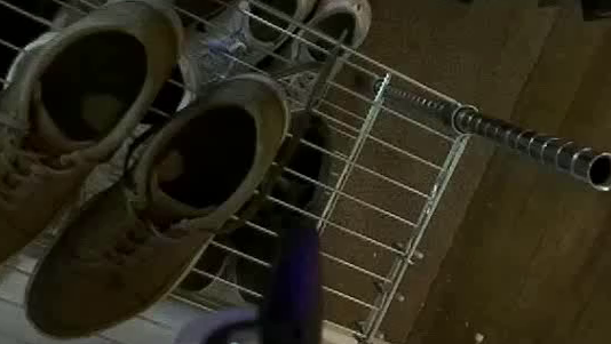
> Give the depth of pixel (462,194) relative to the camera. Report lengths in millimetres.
It's 1580 millimetres away.
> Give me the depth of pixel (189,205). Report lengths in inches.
It's about 28.1 inches away.
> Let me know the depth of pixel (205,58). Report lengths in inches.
Its depth is about 50.2 inches.
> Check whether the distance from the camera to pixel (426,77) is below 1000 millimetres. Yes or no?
no
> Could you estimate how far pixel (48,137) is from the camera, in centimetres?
I'd estimate 66.3 centimetres.
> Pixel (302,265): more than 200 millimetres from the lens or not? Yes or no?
no
